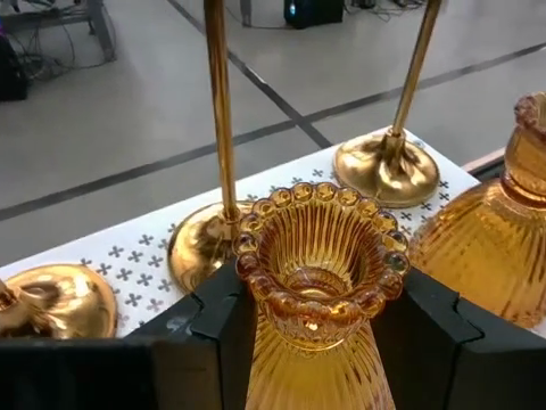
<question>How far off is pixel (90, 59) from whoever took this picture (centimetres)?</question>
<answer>245.0 centimetres</answer>
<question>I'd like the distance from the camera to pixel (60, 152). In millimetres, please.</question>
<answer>1814 millimetres</answer>
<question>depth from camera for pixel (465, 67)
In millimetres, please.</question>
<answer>2502 millimetres</answer>
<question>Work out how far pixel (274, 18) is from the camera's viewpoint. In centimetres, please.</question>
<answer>297.0 centimetres</answer>
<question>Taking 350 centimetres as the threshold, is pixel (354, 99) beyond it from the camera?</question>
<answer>nope</answer>
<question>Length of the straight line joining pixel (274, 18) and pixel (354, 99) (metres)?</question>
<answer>1.261 metres</answer>
